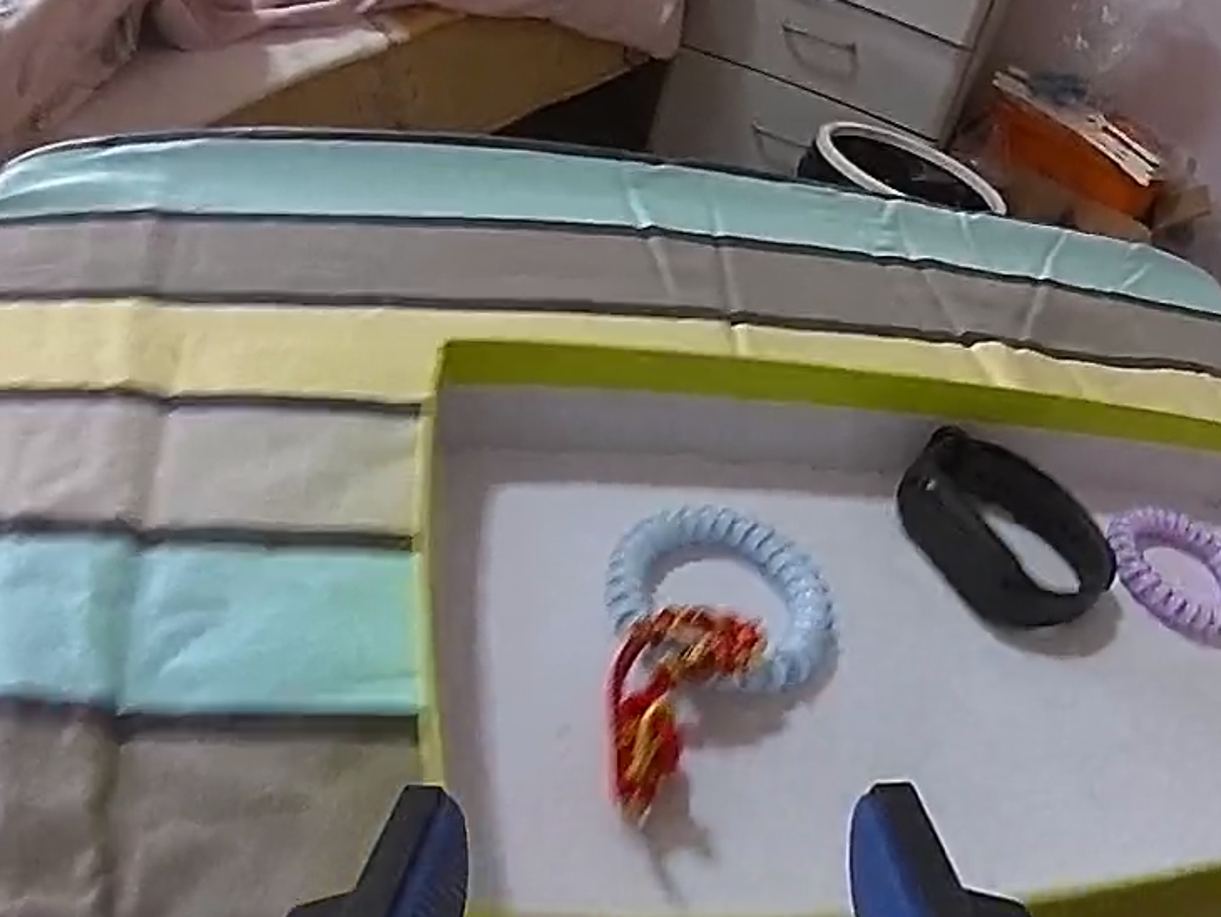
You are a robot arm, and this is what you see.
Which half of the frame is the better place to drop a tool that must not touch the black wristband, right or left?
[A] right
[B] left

B

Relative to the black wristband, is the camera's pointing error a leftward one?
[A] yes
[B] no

A

